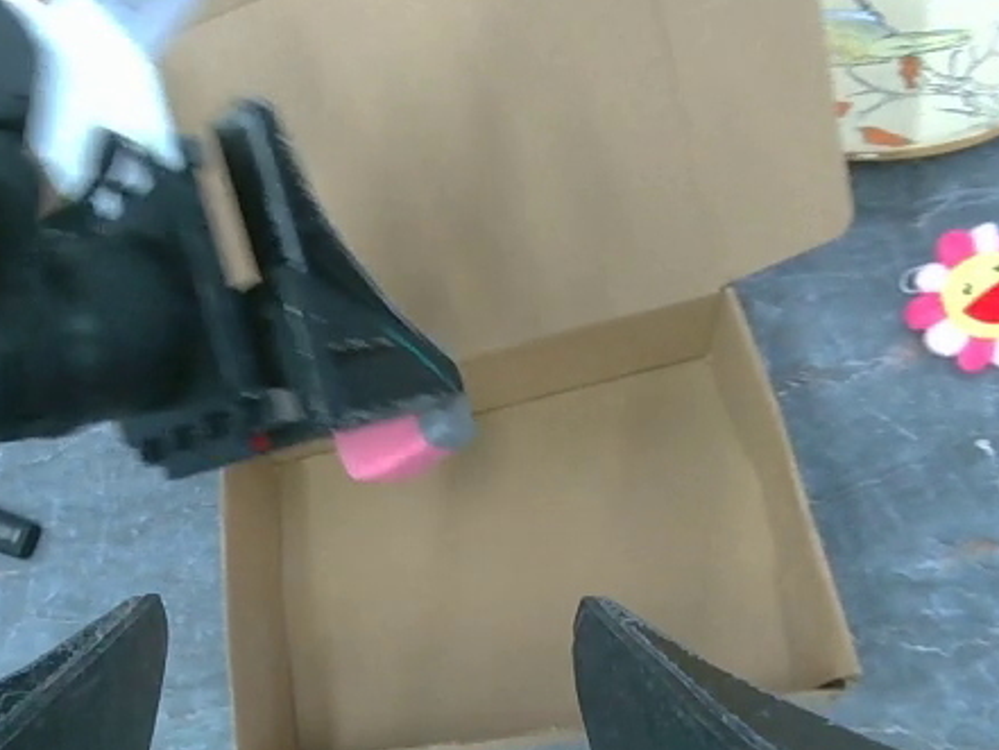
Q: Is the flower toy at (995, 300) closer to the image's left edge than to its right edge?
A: No
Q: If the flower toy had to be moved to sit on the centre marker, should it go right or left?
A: Left
